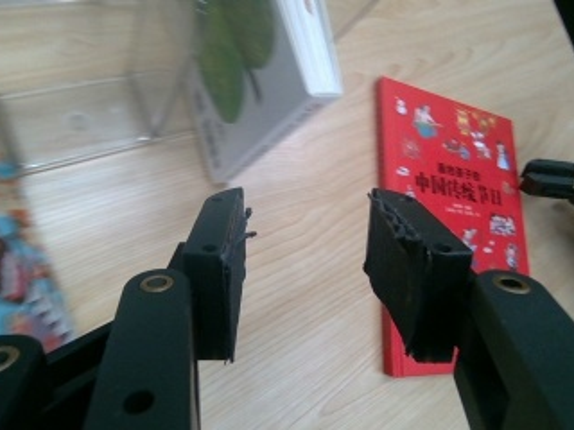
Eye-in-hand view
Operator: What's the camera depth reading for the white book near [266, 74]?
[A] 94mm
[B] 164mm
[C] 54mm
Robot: [B] 164mm
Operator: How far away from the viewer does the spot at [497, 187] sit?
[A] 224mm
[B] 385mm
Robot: [B] 385mm
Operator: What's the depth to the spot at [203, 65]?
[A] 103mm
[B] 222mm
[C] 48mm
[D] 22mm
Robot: [B] 222mm
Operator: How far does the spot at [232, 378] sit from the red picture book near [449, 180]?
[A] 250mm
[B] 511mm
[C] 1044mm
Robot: [A] 250mm
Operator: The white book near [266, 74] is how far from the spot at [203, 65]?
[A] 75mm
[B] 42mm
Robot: [A] 75mm
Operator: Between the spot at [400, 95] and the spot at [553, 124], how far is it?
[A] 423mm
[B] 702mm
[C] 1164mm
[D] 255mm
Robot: [D] 255mm
